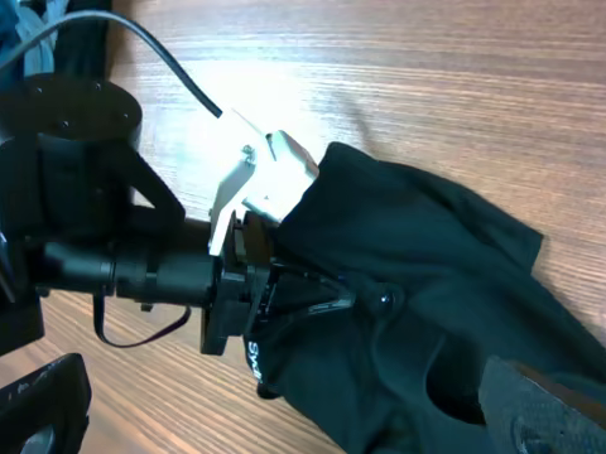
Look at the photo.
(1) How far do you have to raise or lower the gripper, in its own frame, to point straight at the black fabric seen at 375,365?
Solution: down 14.6 cm
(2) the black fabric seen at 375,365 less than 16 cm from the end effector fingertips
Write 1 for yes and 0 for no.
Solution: 0
